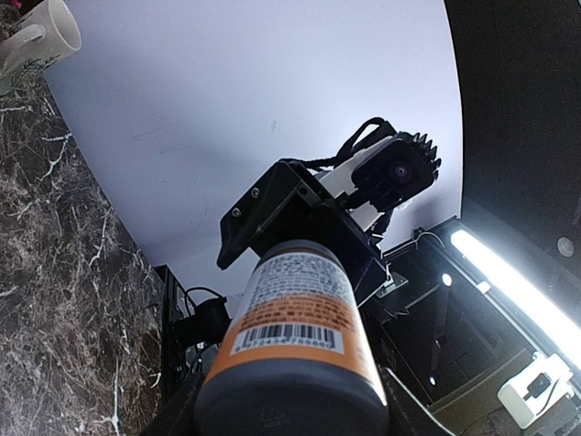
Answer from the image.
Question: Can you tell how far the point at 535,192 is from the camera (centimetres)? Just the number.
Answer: 216.1

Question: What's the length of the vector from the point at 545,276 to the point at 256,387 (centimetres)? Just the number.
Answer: 301.8

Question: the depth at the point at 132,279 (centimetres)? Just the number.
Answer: 55.3

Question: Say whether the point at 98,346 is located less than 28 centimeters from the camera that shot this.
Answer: no

